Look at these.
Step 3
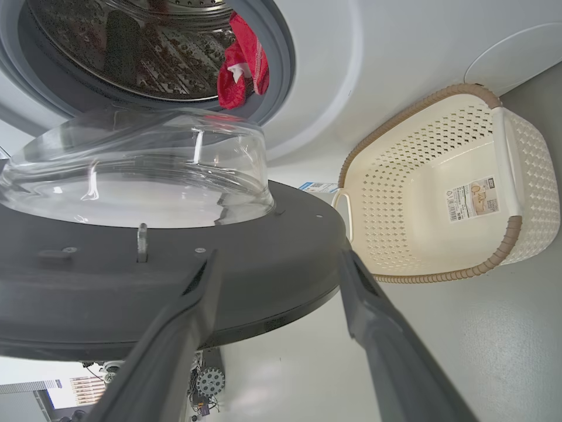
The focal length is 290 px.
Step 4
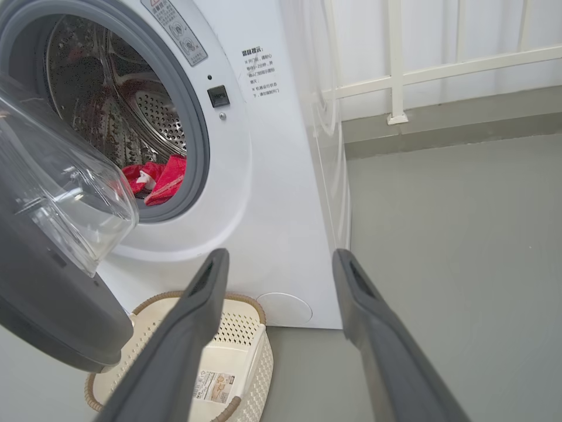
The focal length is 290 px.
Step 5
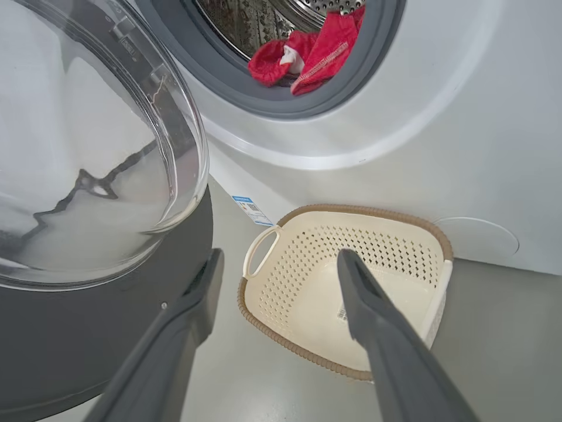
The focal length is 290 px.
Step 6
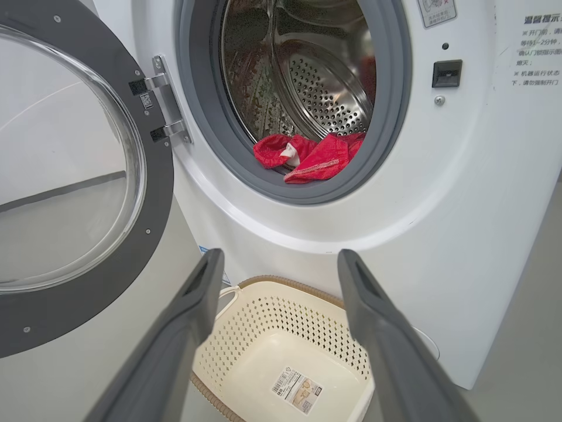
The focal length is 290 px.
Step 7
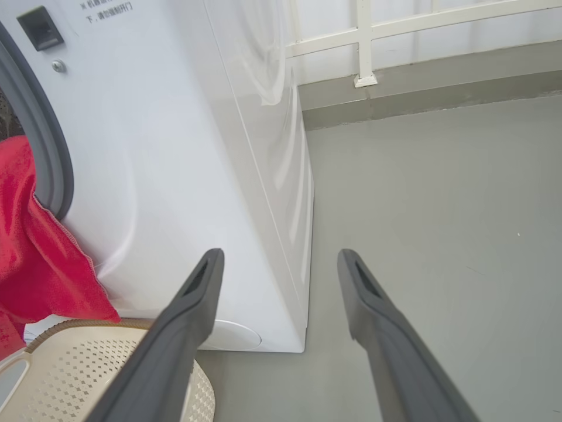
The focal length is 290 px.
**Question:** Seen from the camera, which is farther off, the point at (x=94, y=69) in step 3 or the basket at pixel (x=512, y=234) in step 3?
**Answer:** The point at (x=94, y=69) in step 3.

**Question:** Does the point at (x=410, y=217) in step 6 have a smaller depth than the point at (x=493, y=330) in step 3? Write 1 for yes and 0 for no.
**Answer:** 1

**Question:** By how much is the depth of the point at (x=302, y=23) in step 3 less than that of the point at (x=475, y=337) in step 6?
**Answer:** 60 mm.

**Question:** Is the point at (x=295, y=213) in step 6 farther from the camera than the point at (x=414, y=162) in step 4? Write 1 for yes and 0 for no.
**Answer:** 0

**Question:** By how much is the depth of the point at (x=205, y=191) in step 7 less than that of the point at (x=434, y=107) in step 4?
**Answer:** 1025 mm.

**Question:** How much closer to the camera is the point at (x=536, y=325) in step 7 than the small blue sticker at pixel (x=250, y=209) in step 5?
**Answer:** 295 mm.

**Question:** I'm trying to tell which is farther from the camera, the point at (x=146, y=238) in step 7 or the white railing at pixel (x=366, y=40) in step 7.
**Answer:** The white railing at pixel (x=366, y=40) in step 7.

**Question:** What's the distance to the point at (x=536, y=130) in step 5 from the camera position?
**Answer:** 258 mm.

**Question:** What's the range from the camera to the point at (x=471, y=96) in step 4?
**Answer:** 1219 mm.

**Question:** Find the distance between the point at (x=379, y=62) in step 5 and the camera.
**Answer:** 303 mm.

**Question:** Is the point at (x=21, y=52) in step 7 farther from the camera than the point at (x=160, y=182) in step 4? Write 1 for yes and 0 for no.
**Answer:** 0

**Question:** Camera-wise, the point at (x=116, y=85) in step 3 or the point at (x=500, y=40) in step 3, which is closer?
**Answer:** The point at (x=500, y=40) in step 3.

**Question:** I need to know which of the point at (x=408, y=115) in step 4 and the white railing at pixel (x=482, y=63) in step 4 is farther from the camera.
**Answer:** The point at (x=408, y=115) in step 4.

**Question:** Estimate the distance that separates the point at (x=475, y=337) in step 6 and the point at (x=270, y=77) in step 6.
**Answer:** 688 mm.

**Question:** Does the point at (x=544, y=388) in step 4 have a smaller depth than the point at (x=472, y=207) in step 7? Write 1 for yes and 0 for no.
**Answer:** 1

